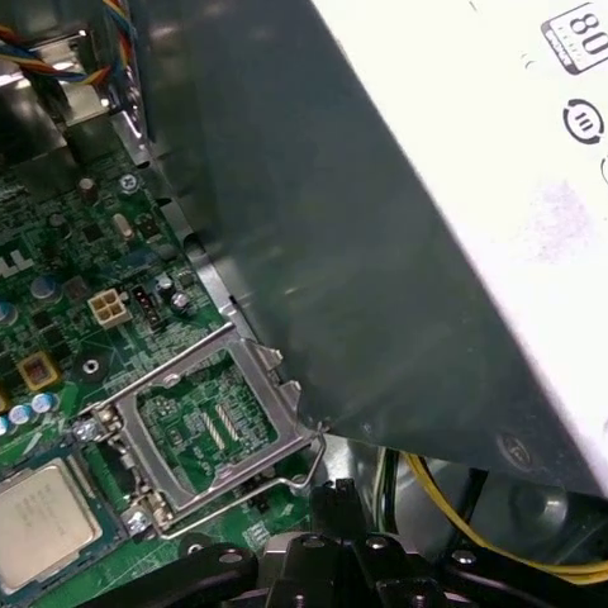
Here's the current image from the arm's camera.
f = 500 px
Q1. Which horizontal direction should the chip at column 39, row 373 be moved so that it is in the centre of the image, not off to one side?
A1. Right

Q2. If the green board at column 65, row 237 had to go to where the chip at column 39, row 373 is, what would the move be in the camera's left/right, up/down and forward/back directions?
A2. 0.001 m left, 0.048 m down, 0.017 m back

